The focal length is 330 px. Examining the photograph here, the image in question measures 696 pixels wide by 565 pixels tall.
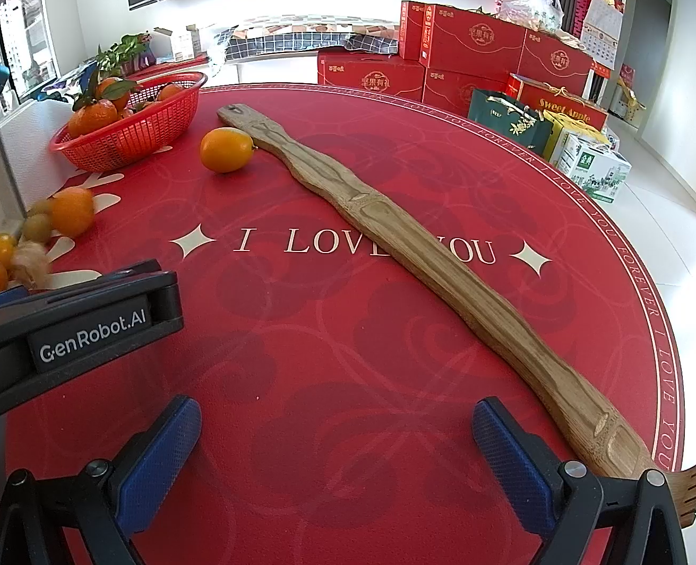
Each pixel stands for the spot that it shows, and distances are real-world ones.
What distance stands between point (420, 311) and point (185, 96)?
0.246 m

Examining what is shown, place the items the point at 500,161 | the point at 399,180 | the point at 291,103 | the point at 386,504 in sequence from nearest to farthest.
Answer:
the point at 386,504 → the point at 399,180 → the point at 500,161 → the point at 291,103

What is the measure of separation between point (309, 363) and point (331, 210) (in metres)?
0.095

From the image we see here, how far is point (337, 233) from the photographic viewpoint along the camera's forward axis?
17.3 cm

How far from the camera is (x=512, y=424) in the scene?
84 mm

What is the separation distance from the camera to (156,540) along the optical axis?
0.073 m

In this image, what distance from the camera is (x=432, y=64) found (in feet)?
3.447

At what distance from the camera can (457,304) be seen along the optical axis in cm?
13.8

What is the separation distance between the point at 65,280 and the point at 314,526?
7.62 inches

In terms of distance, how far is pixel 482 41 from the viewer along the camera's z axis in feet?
3.127

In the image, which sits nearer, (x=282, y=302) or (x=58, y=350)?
(x=58, y=350)

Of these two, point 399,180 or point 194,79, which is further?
point 194,79

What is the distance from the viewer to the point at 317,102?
12.32 inches

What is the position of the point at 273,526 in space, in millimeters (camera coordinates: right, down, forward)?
(-24, 79, 83)

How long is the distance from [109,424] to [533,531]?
0.499 ft

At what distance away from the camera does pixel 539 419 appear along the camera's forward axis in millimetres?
108

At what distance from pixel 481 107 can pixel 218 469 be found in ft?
4.212

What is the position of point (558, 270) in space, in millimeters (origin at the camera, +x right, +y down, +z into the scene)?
(124, -9, 164)

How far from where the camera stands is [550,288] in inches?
6.09

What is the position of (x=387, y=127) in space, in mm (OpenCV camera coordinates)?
(36, -140, 271)

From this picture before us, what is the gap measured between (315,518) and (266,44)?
1.584m

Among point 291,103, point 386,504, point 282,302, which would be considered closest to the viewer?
point 386,504

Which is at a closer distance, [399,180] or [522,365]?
[522,365]
